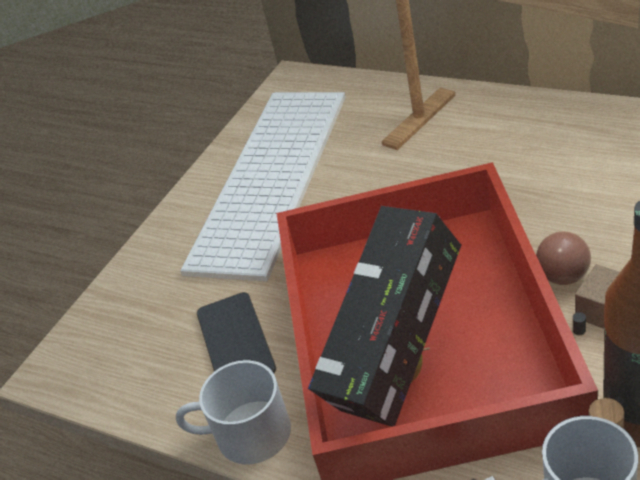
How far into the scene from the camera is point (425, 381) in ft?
3.581

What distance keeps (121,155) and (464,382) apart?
213.5cm

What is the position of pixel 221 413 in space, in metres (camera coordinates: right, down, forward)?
(-0.116, 0.205, 1.097)

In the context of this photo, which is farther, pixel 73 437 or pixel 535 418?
pixel 73 437

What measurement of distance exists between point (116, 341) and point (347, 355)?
40.4cm

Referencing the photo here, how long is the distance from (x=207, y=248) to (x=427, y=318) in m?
0.420

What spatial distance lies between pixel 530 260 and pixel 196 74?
7.795 feet

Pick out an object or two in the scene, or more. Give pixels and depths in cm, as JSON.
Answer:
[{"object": "cap", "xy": [579, 323], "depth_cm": 108.7}, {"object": "keyboard", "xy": [264, 187], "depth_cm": 140.4}]

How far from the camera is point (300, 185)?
4.571 ft

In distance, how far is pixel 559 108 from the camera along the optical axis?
1.434m

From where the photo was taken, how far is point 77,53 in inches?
141.08

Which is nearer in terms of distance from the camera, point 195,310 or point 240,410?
point 240,410

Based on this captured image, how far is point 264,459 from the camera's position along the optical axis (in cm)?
105.4

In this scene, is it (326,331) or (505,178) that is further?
(505,178)

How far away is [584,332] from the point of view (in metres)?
1.100

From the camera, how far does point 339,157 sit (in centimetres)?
144.9

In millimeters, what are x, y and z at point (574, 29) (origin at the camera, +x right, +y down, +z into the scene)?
(379, -314, 1387)

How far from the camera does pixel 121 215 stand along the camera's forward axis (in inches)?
109.04
